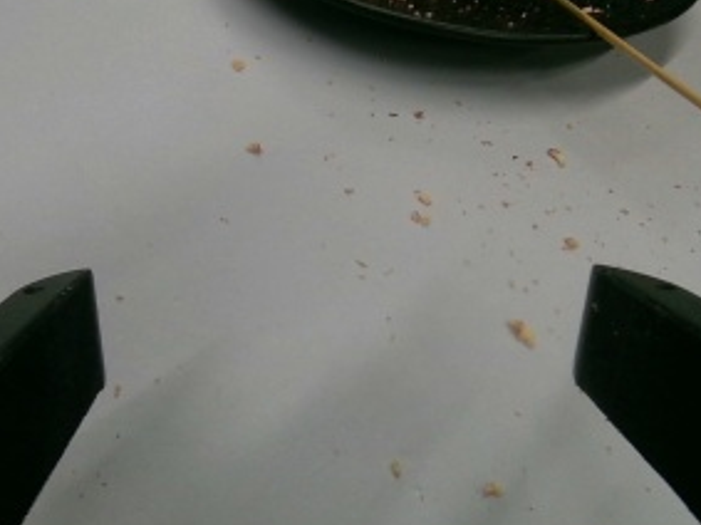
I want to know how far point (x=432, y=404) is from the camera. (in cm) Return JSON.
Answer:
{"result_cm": 12.9}
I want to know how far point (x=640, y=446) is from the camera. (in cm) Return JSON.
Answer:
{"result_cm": 8.7}
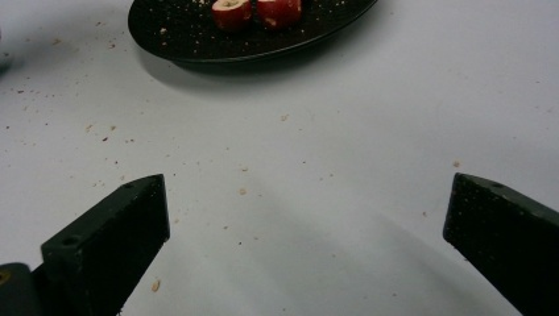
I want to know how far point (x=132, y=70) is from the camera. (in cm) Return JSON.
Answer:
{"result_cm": 22.2}
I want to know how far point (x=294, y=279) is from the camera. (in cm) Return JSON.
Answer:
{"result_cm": 11.5}
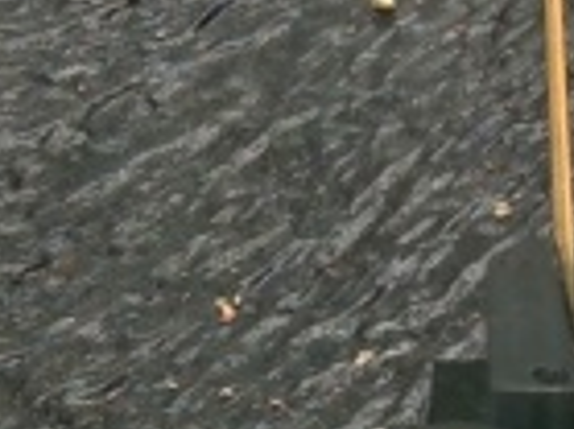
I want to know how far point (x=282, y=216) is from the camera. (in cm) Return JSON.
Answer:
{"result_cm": 12.9}
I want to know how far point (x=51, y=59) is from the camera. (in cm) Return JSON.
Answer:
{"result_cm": 14.1}
